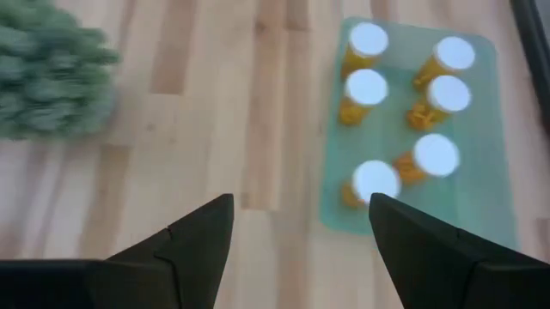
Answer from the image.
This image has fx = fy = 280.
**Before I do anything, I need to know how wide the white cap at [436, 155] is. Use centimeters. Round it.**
~5 cm

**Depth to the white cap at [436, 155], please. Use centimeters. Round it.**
~29 cm

